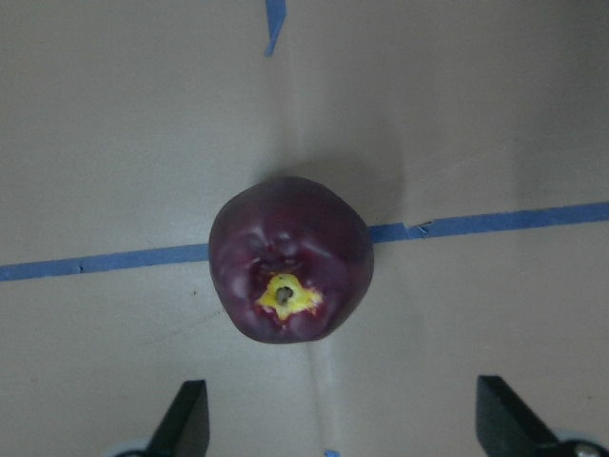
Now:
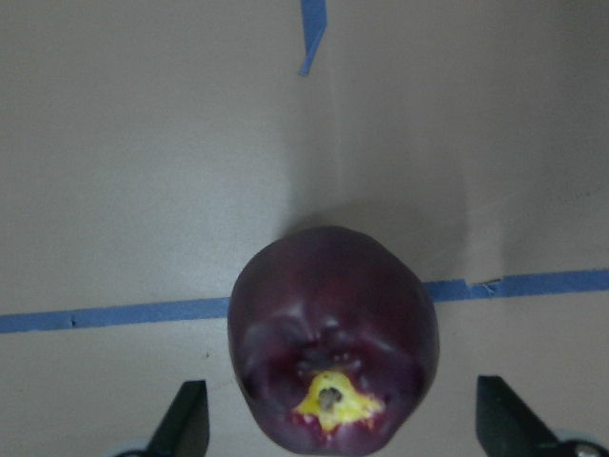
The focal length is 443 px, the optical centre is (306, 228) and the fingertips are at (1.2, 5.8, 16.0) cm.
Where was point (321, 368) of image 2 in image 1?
[276, 270]
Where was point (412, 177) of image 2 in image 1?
[358, 139]
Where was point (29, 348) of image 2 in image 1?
[43, 292]
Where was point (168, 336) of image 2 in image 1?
[162, 277]
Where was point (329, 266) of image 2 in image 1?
[284, 198]
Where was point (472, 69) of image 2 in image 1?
[402, 50]
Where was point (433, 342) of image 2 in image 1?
[365, 257]
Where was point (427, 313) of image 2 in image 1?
[362, 238]
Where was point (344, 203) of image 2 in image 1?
[304, 161]
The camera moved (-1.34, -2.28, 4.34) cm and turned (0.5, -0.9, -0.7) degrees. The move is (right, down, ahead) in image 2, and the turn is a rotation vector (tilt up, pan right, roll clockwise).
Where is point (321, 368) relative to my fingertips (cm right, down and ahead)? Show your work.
Match in image 1: (276, 270)
Lens distortion: small
Without the rotation = (276, 270) rotated by (-0.5, 0.9, 0.7) degrees = (282, 274)
Parallax in y = 274 - 368 = -94 px
Pixels from centre = 274 - 228 = 46 px
Depth = (focal length * move down - pixels from centre * move ahead) / parallax = (443 * (-2.28) - 46 * 4.34) / (-94) = (-1010.04 - 199.64) / (-94) = -1209.68 / (-94) = 12.9 cm
Right of the camera = (x - centre x) * depth / focal length = (321 - 306) * 12.9 / 443 = 0.4 cm
Down from the camera = (y - centre y) * depth / focal length = (368 - 228) * 12.9 / 443 = 4.1 cm
Offset = (right, down, depth) - fingertips = (0.4, 4.1, 12.9) - (1.2, 5.8, 16.0) = (-0.8, -1.7, -3.1) cm
Would closing now pinch that exact spot? no
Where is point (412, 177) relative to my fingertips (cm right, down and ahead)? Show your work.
Match in image 1: (358, 139)
Lens distortion: small
Without the rotation = (358, 139) rotated by (-0.5, 0.9, 0.7) degrees = (366, 144)
Parallax in x = 366 - 412 = -46 px
Pixels from centre = 366 - 306 = 60 px
Depth = (focal length * move right - pixels from centre * move ahead) / parallax = (443 * (-1.34) - 60 * 4.34) / (-46) = (-593.62 - 260.4) / (-46) = -854.02 / (-46) = 18.6 cm
Right of the camera = (x - centre x) * depth / focal length = (412 - 306) * 18.6 / 443 = 4.5 cm
Down from the camera = (y - centre y) * depth / focal length = (177 - 228) * 18.6 / 443 = -2.1 cm
Offset = (right, down, depth) - fingertips = (4.5, -2.1, 18.6) - (1.2, 5.8, 16.0) = (3.3, -7.9, 2.6) cm
Would closing now pinch that exact spot? no
